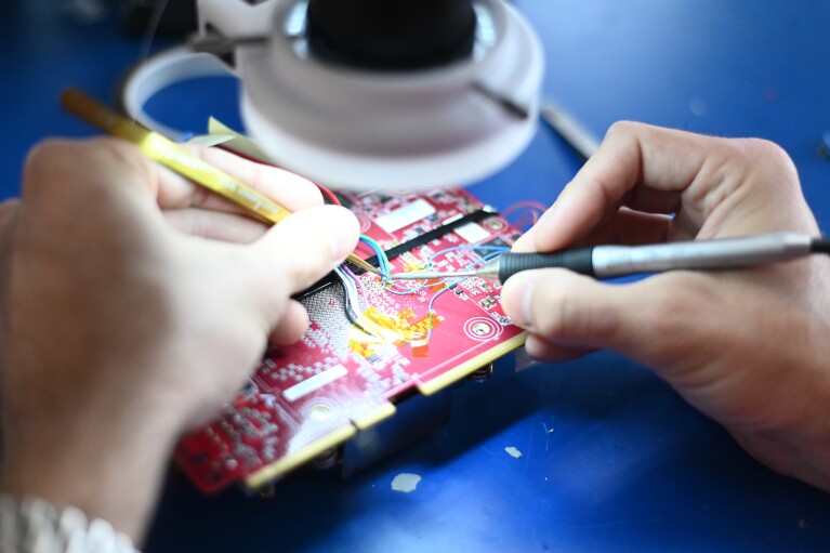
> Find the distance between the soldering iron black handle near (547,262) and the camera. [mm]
The soldering iron black handle near (547,262) sits 458 millimeters from the camera.
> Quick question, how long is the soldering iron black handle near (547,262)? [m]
Measured end to end, the soldering iron black handle near (547,262) is approximately 0.033 meters.
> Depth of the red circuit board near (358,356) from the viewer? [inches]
Along the camera's viewing axis, the red circuit board near (358,356) is 17.8 inches out.
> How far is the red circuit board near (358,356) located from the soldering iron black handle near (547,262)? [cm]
The distance separating the red circuit board near (358,356) and the soldering iron black handle near (547,262) is roughly 7.4 centimeters.
